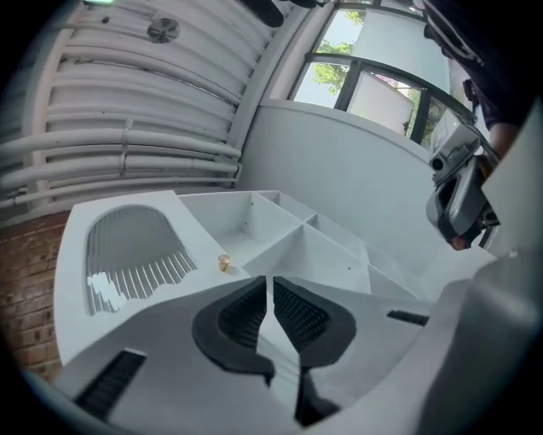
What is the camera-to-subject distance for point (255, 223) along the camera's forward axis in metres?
0.696

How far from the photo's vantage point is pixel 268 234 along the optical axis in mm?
660

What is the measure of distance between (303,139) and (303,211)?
2.320ft

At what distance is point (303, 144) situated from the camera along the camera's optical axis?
105.5cm

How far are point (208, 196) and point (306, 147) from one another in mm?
972

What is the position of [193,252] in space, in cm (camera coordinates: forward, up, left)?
(20.2, -6.2, 13.6)

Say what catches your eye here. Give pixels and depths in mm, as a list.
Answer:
- knob (223, 263): 194 mm

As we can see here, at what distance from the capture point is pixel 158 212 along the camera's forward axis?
24.6cm

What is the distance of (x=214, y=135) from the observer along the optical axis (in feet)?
4.014

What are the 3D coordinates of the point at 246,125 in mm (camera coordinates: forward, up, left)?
(1259, 1038, 280)

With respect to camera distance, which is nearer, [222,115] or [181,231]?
[181,231]

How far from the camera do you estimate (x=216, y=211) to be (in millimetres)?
540

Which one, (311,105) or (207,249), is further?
(311,105)

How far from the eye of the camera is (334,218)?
3.350 feet

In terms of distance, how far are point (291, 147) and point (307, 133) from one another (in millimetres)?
200

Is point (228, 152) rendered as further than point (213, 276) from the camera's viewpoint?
Yes

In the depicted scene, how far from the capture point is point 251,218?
0.706 meters

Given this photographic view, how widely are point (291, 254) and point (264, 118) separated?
1416mm
